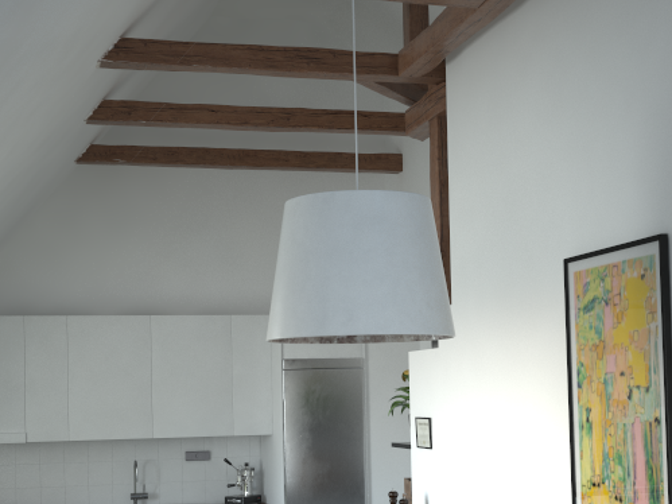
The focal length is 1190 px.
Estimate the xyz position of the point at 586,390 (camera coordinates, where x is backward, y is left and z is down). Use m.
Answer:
(-4.89, -1.03, 0.57)

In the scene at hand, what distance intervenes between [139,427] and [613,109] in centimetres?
500

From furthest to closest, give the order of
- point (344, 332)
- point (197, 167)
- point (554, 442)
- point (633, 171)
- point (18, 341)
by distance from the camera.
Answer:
point (197, 167) > point (18, 341) > point (554, 442) > point (633, 171) > point (344, 332)

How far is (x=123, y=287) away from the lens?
30.3 ft

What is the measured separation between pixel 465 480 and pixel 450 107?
202 cm

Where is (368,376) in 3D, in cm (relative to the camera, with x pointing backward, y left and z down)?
(-887, -24, 93)

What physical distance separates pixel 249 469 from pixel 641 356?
5.19m

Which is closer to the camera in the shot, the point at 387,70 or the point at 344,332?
the point at 344,332

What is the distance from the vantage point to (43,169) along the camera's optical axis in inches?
300

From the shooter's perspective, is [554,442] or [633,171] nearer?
[633,171]

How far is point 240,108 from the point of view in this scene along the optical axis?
7.81 meters

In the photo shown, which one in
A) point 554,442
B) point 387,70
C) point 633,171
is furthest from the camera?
point 387,70

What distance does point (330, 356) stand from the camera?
8810 millimetres

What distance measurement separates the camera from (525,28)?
5637mm

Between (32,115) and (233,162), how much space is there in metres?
3.42

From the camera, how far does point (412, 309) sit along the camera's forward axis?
4.12 m

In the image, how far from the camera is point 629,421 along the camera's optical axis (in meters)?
4.54

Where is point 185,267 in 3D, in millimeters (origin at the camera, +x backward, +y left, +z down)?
(-9370, 1179, 124)

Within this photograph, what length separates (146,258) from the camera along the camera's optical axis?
9306 millimetres

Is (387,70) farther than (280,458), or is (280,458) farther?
(280,458)

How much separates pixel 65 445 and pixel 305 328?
5360 mm

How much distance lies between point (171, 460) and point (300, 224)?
5326mm

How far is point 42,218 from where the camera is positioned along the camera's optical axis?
914cm
